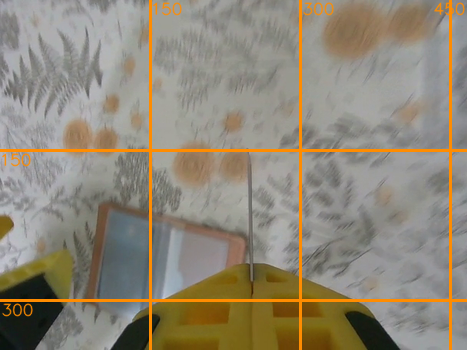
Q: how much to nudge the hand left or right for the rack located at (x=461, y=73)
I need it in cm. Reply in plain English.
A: The side-to-side move that centers the gripper on the rack located at (x=461, y=73) is 14.9 cm right.
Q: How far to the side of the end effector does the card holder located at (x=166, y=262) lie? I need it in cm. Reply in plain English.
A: Relative to the jaws, the side-to-side position of the card holder located at (x=166, y=262) is 7.6 cm left.
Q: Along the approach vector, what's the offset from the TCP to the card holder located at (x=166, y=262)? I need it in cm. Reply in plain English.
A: In the gripper's forward direction, the gap from the tips to the card holder located at (x=166, y=262) measures 14.5 cm.
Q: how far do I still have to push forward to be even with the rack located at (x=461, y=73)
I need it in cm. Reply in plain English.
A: For the fingertips to be even with the rack located at (x=461, y=73), the arm must advance 14.5 cm.
